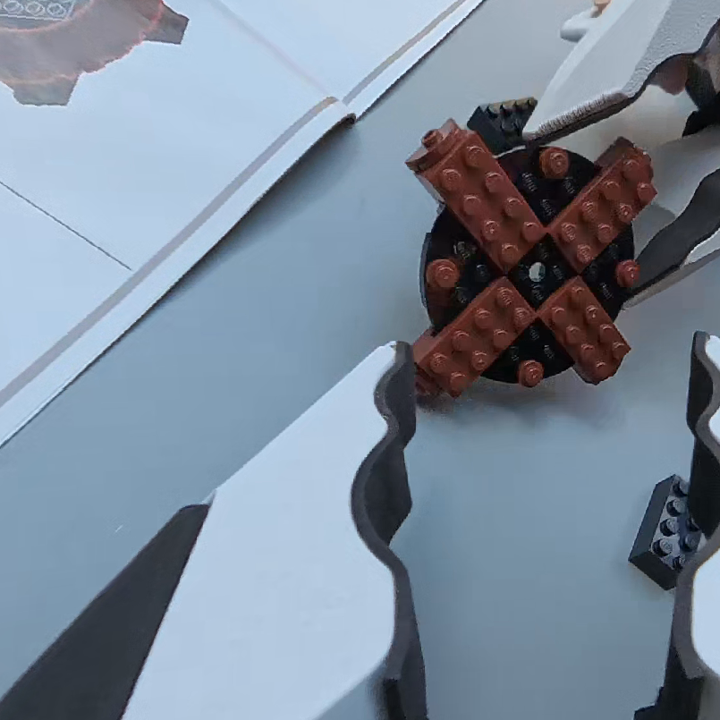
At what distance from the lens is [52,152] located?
0.634 feet

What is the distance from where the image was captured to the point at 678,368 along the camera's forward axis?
24.9cm

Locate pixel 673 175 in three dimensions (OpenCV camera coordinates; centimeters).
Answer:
(10.6, -6.3, 22.9)

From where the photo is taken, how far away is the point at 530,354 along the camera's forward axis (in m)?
0.19

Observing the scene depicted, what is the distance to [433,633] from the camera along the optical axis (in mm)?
167

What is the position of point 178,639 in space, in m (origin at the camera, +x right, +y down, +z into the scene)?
(-0.017, 0.029, 0.080)

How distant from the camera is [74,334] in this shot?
0.17 metres

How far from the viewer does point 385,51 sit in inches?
10.57

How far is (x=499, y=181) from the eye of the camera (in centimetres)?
17.2

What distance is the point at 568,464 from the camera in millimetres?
206

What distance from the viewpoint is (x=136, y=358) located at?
17.8cm
